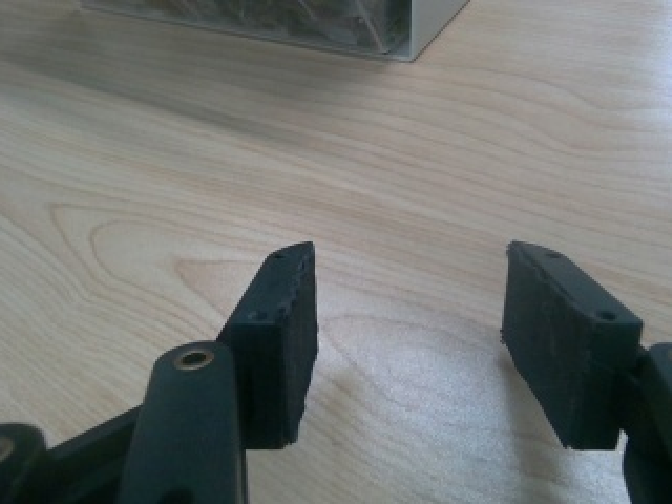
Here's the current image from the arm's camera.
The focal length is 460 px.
**Depth estimate for the spot at (549, 204), please. Use cm. Reply in plain English.**
In camera coordinates, the spot at (549, 204) has a depth of 13.8 centimetres.

**Could you estimate how far the spot at (95, 355) is from the camera, in cm? Reply in plain English.**
The image puts the spot at (95, 355) at a depth of 13.8 centimetres.

**Would you say the spot at (286, 358) sits under 2.9 centimetres away from the camera?**
nope

